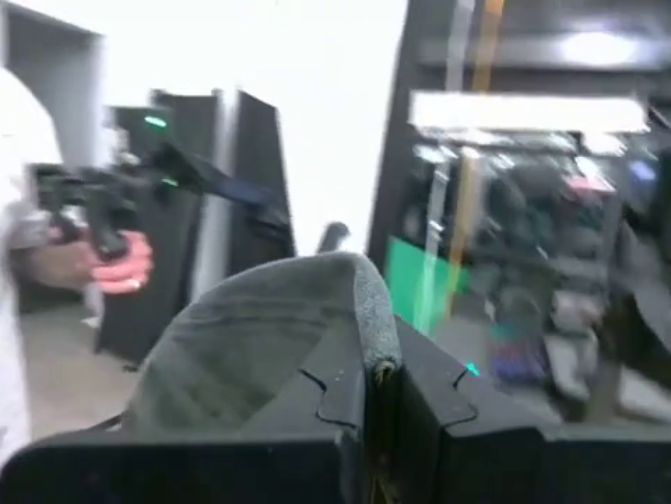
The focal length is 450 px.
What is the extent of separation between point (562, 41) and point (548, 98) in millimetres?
409

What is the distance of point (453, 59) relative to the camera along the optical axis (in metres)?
3.534

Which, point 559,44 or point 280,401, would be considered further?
point 559,44

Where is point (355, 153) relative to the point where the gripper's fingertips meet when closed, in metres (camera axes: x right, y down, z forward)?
(0.123, -0.663, 2.862)

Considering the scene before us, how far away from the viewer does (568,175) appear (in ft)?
11.406

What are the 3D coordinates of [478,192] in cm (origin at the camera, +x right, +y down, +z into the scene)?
(116.7, -48.3, 370.0)

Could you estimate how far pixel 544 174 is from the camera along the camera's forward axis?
11.576 ft

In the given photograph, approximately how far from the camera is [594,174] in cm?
341.6

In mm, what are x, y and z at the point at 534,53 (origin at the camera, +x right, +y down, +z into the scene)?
(1506, -1495, 3417)

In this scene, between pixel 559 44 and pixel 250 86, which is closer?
pixel 250 86

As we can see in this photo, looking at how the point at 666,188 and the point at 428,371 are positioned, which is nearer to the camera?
the point at 428,371

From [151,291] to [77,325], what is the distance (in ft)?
3.100

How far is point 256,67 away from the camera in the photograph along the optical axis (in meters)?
2.865

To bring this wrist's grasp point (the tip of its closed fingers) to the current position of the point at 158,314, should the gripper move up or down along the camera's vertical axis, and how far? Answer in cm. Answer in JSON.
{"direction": "down", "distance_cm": 38.6}

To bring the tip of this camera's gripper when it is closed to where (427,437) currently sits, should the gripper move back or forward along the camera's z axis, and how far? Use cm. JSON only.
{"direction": "back", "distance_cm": 4.5}

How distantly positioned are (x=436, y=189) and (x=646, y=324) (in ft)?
11.902

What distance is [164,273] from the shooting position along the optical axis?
2.944 metres

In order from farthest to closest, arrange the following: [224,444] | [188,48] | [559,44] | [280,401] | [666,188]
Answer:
[559,44] → [188,48] → [666,188] → [280,401] → [224,444]

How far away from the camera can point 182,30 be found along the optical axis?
9.276ft

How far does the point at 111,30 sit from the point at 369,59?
5.442 feet

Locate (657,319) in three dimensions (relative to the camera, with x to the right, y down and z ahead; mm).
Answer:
(197, 42, 276)

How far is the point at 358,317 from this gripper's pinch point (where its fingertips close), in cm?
1.0

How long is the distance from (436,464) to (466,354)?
1.350 metres

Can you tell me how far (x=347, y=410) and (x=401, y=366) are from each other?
19 millimetres

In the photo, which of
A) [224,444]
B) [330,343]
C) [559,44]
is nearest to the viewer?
[224,444]

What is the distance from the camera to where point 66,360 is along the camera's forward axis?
9.463 ft

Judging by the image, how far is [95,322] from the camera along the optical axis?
3.517 m
